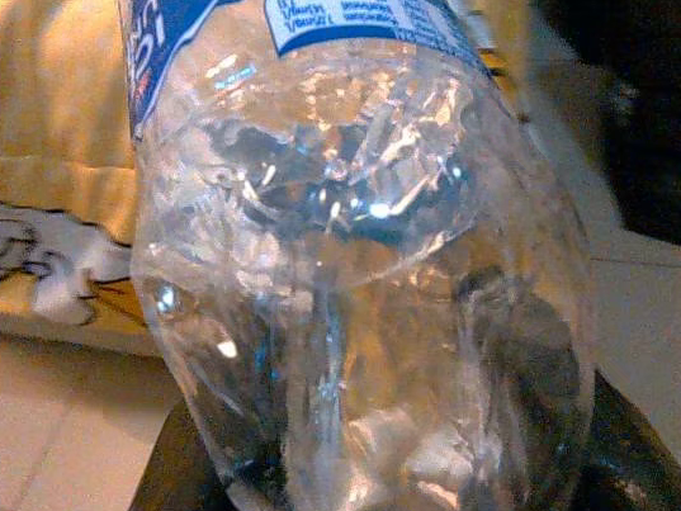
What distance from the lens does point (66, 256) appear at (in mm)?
526

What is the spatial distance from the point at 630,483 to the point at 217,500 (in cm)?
5.0

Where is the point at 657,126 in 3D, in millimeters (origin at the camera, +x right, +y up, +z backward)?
(538, 219, -860)

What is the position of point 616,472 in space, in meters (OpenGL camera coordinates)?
(0.033, -0.026, -0.061)

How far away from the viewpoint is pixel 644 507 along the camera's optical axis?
2.30 inches

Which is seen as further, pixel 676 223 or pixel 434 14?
pixel 676 223

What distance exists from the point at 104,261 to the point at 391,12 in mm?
477

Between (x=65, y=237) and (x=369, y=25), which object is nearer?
(x=369, y=25)

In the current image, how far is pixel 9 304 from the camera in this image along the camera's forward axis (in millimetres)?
591

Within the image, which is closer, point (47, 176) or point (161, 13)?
point (161, 13)

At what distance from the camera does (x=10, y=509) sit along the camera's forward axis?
2.597 ft

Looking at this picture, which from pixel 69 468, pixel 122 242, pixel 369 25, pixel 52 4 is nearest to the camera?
pixel 369 25

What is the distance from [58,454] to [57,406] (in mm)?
83

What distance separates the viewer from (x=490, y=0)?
1.419 feet

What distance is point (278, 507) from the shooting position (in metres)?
0.062

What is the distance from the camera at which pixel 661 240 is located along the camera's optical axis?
935 millimetres

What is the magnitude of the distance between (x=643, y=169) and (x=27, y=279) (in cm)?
96.6

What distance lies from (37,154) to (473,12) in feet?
1.221

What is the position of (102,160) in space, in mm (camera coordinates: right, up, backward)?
(-192, 77, -415)

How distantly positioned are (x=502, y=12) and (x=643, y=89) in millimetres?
532

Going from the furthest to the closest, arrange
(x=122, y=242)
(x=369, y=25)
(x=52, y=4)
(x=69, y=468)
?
(x=69, y=468) > (x=122, y=242) > (x=52, y=4) > (x=369, y=25)

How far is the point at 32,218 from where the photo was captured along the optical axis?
504 millimetres

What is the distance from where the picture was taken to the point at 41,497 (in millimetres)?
796
